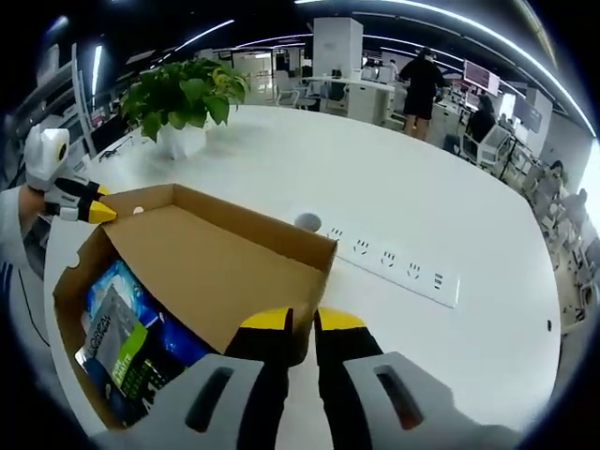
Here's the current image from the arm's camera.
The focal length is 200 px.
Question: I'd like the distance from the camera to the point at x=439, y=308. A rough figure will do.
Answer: Maybe 19 centimeters.

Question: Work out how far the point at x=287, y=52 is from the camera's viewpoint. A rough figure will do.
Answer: Estimated at 400 centimeters.

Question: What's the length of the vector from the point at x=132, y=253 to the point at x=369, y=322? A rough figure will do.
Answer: 28 centimeters

